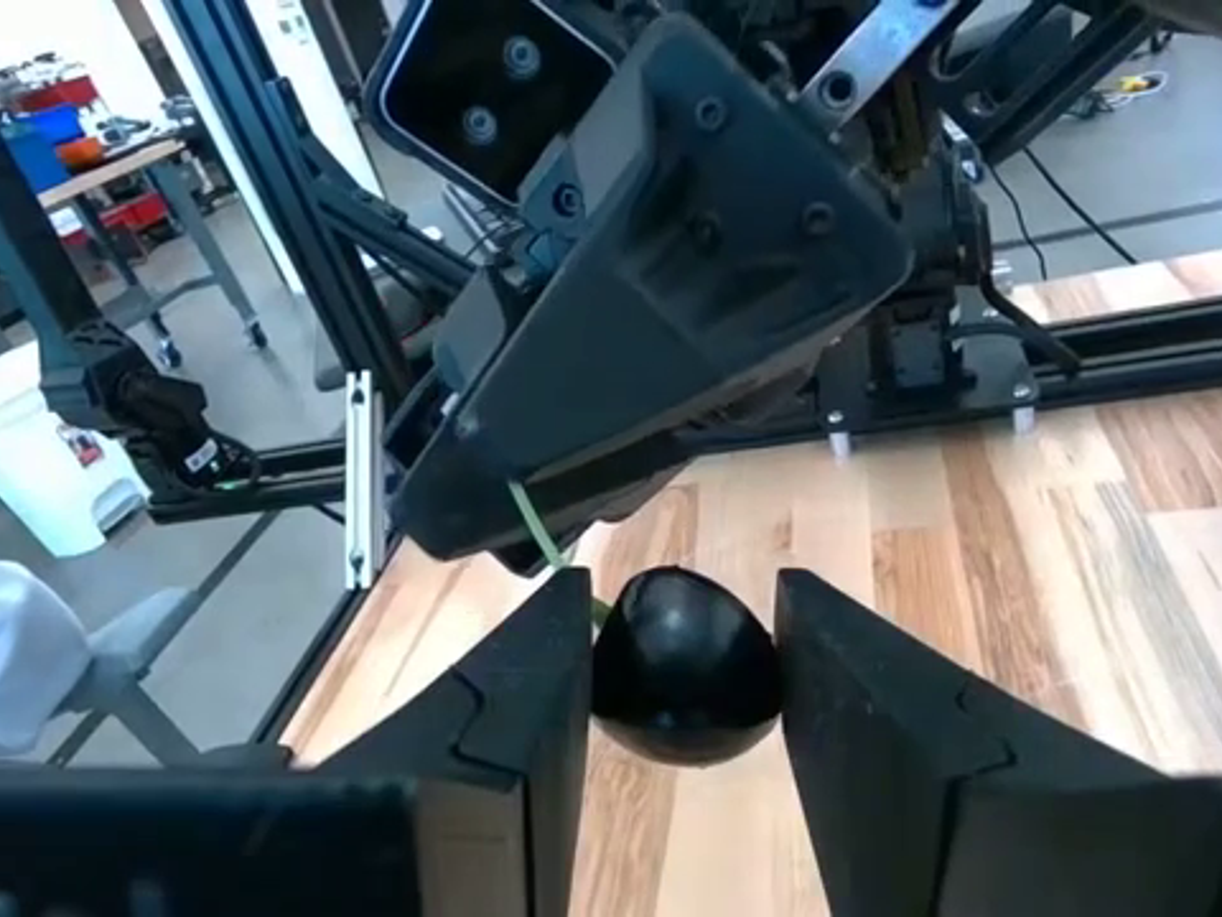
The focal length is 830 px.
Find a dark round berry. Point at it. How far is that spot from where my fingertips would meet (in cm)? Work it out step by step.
Where the fingertips would meet: pixel (689, 600), depth: about 10.9 cm
Dark round berry: pixel (683, 668), depth: about 9.6 cm
Ahead = object depth - fingertip depth = 9.6 - 10.9 = -1.3 cm
Right of the fingertips: about -0.2 cm
Down from the fingertips: about 0.6 cm
Distance = sqrt(ahead^2 + right^2 + down^2) = sqrt((-1.3)^2 + (-0.2)^2 + 0.6^2) = 1.4 cm
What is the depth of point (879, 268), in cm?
13.0
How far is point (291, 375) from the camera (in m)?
3.225
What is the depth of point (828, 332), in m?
0.132
